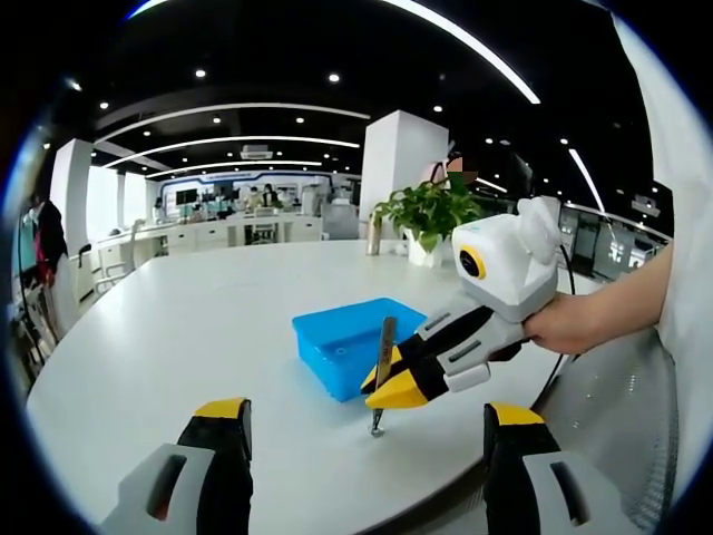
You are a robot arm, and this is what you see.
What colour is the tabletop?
The tabletop is white.
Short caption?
Hand-held gripper at an office table
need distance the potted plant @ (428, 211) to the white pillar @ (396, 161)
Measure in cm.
Around 251 cm.
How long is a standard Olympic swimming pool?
A standard Olympic swimming pool is 50 metres long.
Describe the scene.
A person's hand holds a white, black and yellow gripper that grasps a slim tool over a round table. A blue plastic container and a potted plant are also on the table. Behind it is a large open office with desks, people and a dark ceiling with curved strip lights.
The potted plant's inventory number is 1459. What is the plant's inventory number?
The plant's inventory number is 1459.
